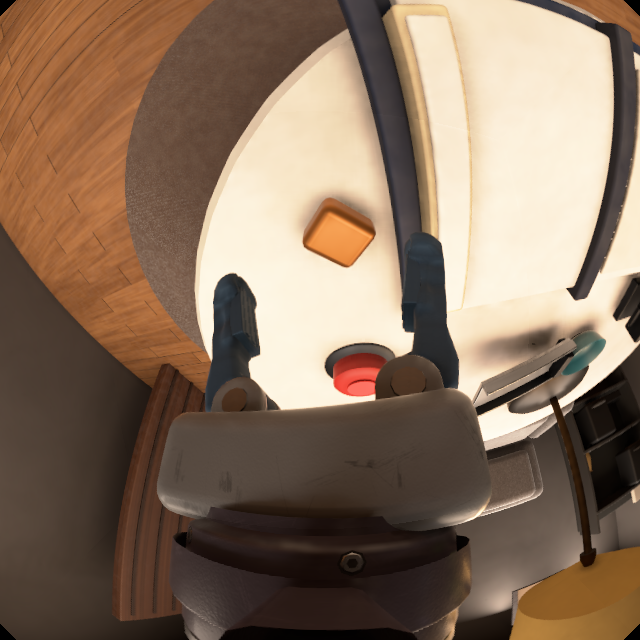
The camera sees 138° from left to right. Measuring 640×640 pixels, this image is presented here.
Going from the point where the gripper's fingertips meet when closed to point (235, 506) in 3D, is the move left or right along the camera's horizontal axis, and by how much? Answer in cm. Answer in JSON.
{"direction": "left", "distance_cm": 1.8}

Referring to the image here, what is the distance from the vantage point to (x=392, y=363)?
69mm

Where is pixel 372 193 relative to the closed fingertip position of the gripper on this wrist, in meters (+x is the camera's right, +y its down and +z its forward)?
(0.043, -0.085, 0.086)

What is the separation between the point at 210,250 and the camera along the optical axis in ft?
0.83

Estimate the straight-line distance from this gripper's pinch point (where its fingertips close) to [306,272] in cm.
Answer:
15.4

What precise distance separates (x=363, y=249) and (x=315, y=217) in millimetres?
49

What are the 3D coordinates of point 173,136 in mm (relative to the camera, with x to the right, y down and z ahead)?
(-534, -669, 704)

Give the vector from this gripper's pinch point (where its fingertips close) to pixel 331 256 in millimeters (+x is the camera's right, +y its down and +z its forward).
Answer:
(8, -31, 104)

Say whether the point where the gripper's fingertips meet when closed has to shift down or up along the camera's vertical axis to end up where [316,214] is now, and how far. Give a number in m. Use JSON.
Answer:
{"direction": "up", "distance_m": 0.064}

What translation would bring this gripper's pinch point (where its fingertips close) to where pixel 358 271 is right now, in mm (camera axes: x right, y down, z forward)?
(38, -27, 149)

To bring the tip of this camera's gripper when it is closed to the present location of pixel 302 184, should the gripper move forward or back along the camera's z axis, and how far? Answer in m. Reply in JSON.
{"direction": "forward", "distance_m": 0.081}

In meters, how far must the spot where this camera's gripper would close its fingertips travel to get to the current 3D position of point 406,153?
0.12

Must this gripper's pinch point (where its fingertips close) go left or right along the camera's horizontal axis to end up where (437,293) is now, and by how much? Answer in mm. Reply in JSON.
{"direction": "right", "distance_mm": 38}

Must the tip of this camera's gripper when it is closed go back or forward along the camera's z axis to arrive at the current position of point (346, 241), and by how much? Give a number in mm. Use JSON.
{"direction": "forward", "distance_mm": 92}

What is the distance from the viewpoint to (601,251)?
17.1 centimetres

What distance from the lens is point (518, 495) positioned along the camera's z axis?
1.44 meters

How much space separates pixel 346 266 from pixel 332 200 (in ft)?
0.20

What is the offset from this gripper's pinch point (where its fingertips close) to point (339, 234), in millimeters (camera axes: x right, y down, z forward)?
(14, -46, 87)

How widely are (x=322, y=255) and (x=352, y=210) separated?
4.7 centimetres

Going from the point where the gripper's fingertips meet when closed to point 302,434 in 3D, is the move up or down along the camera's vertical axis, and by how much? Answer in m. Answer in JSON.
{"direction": "down", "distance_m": 0.045}
